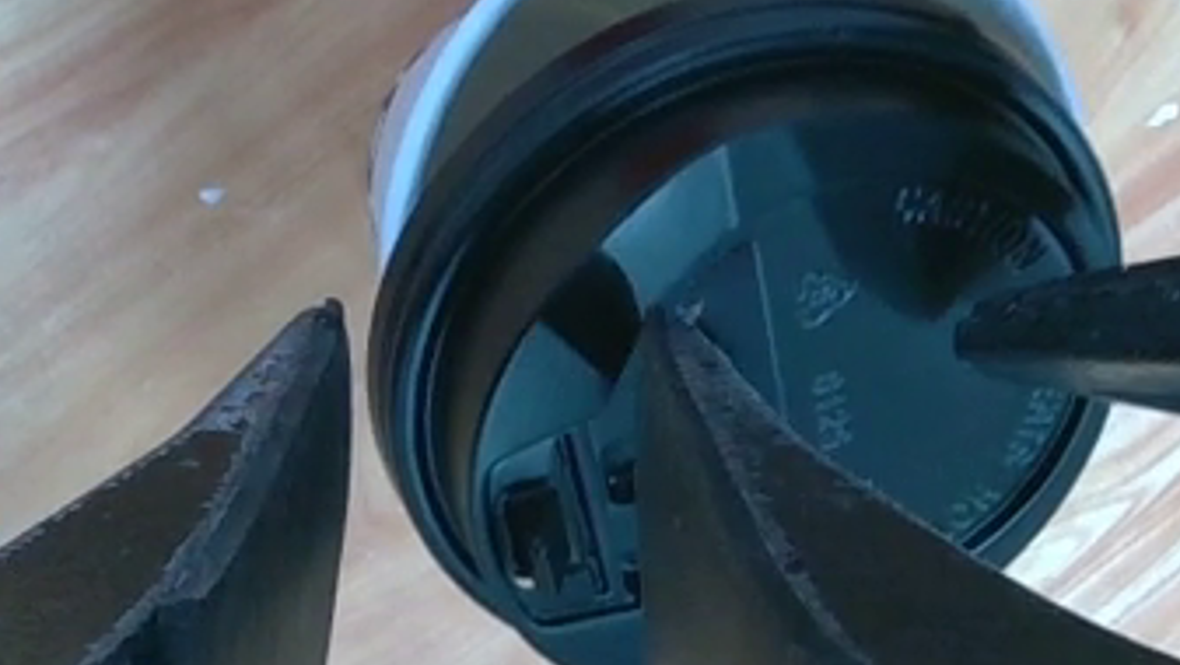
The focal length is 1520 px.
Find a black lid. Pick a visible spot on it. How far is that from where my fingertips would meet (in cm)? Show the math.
Where the fingertips would meet: at (492, 347), depth ≈ 14.9 cm
Black lid: at (793, 169), depth ≈ 15.5 cm
Ahead = object depth − fingertip depth = 15.5 − 14.9 = 0.6 cm
Right of the fingertips ≈ 3.1 cm
Down from the fingertips ≈ -1.7 cm
Straight-line distance = √(ahead² + right² + down²) = √(0.6² + 3.1² + (-1.7)²) = 3.6 cm
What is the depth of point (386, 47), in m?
0.276
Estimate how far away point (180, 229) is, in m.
0.270
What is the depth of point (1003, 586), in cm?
8.6
